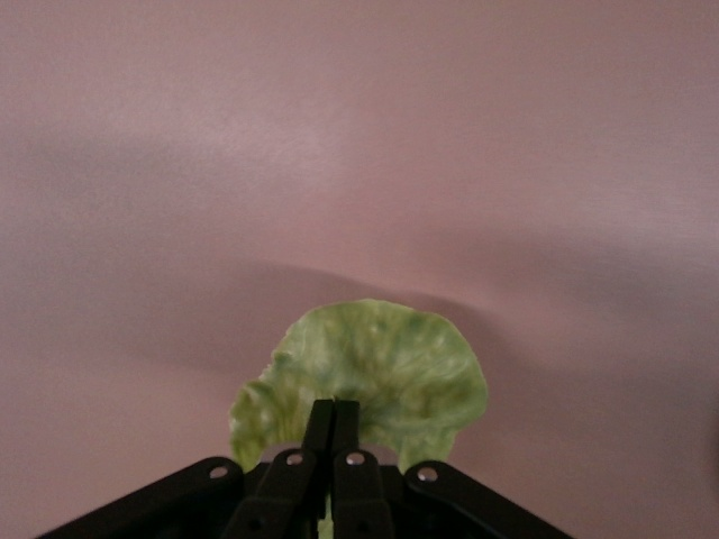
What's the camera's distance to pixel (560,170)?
9.5 in

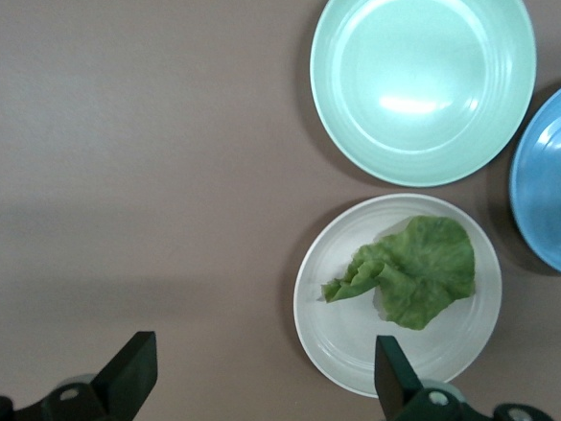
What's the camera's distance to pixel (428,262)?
13.6 in

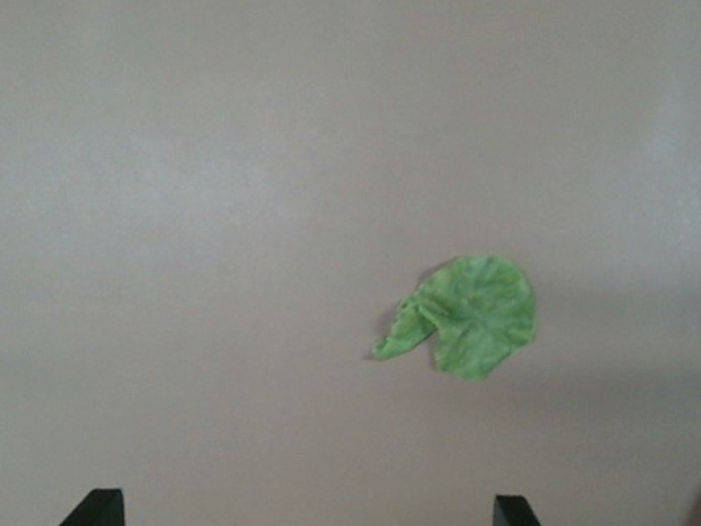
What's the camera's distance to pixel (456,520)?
22.7 in

